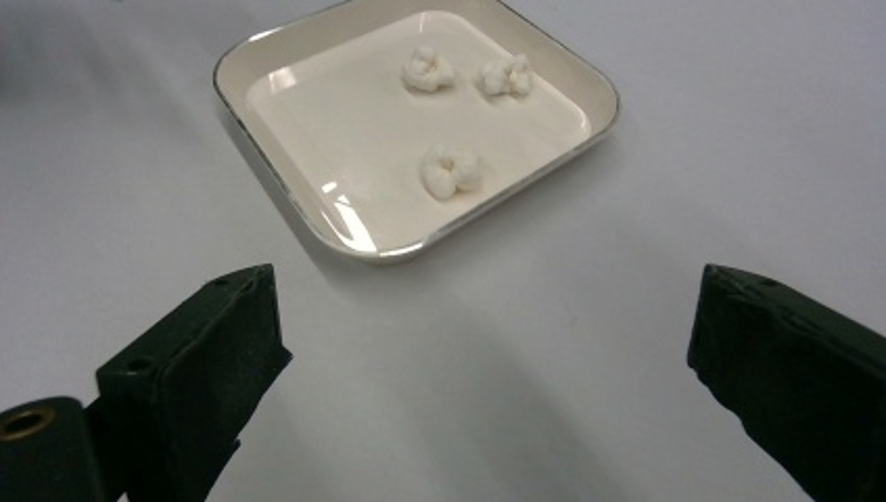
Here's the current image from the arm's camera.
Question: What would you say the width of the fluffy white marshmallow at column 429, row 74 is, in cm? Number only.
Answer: 2.1

